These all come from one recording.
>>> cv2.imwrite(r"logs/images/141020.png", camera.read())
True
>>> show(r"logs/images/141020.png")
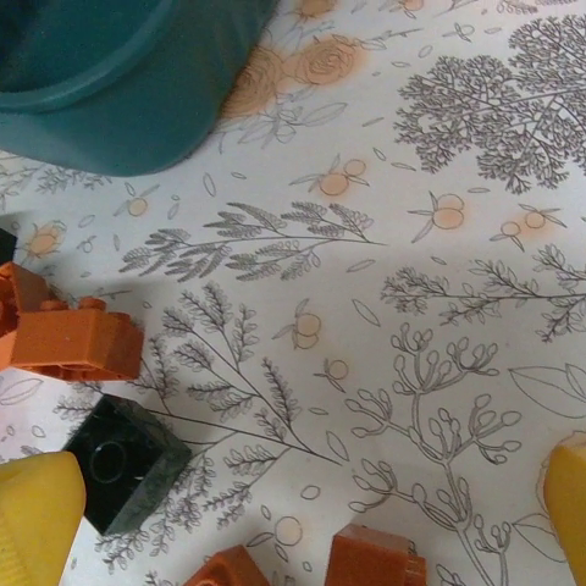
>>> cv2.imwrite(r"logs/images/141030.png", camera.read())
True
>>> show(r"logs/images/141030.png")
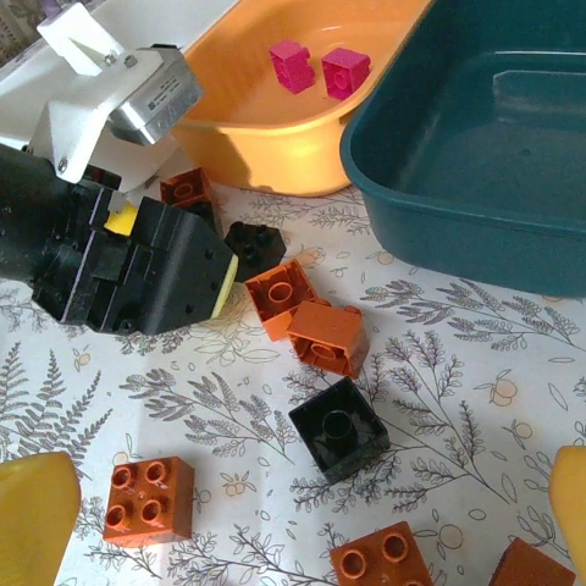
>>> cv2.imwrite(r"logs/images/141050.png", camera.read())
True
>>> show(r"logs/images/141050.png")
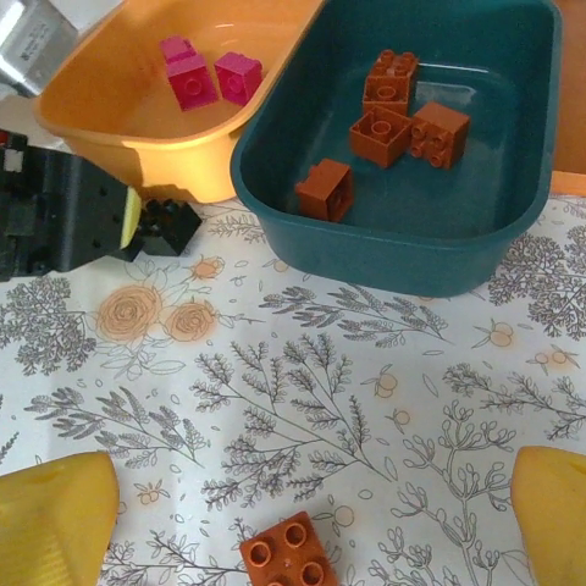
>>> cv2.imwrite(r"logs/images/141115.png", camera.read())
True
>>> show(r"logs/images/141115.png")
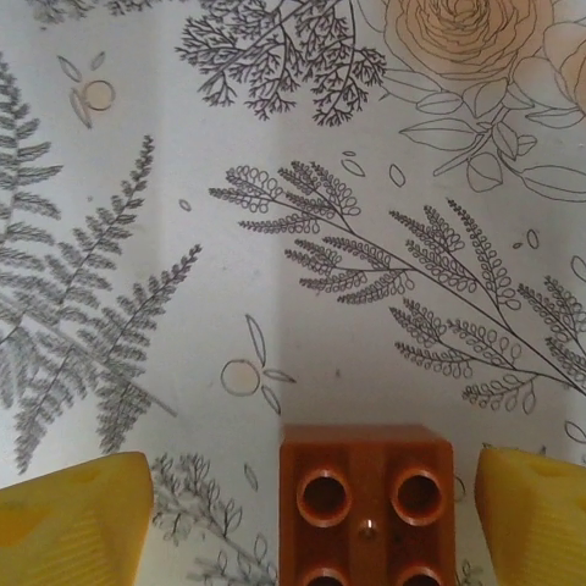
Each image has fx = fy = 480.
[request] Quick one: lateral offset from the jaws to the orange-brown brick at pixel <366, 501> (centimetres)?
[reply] 0.9 centimeters right
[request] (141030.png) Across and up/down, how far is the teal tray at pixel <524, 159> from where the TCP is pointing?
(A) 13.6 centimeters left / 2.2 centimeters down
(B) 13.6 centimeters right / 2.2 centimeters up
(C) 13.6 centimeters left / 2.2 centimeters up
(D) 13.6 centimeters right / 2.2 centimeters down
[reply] B
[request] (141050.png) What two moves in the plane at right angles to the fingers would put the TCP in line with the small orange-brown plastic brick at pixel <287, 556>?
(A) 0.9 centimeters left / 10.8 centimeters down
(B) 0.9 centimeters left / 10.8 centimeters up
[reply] A
